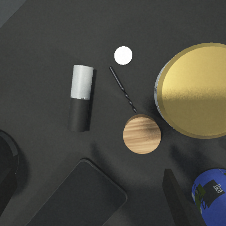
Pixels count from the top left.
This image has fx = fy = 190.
(1) What's the move from fingertips to the can seen at [206, 90], per gripper axis in cm? Round it. Say it as you would aloud.
Solution: Right: ten centimetres / up: three centimetres / forward: seven centimetres
(2) So if I just push forward from here, do I pass within 3 centimetres of the coin seen at [123, 55]? Yes or no?
Solution: No
(3) On the wrist camera, does the arm need to shift up or down to be pointed dead at the battery seen at [79, 98]?
Solution: Up
(4) How far from the tips of my gripper is the cylinder seen at [142, 134] in cm? Round it. Say it as you would aloud.
Solution: Nine centimetres
